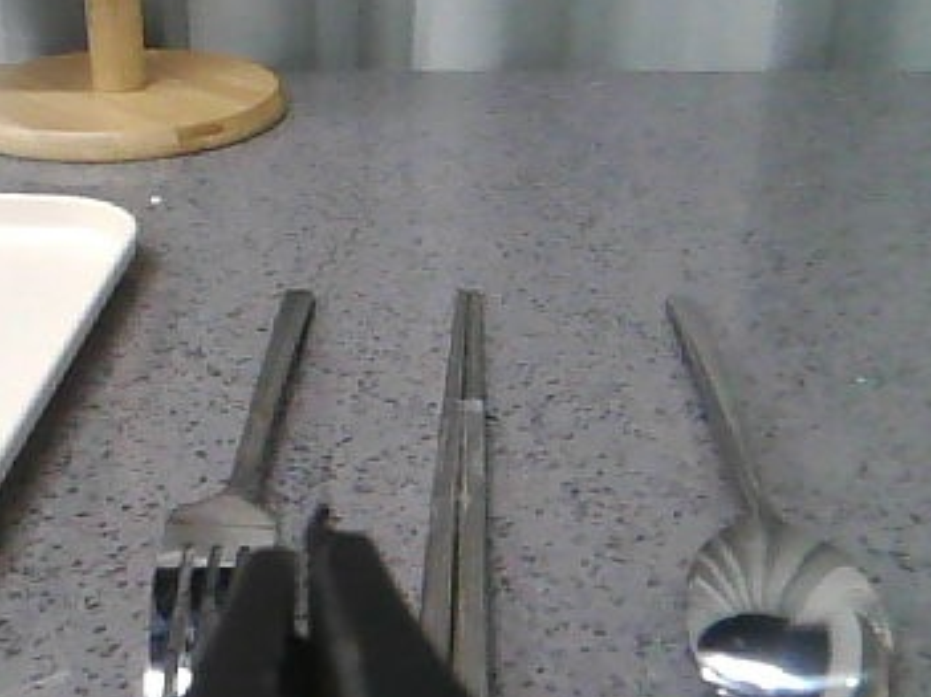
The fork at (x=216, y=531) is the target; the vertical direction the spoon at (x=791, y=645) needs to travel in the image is up.
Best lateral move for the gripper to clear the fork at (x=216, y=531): right.
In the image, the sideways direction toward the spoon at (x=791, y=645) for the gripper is right.
